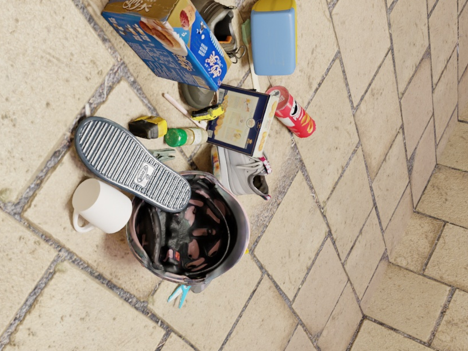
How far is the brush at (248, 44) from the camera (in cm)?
130.3
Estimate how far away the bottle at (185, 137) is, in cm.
116.4
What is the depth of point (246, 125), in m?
1.186
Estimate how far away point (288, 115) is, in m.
1.431
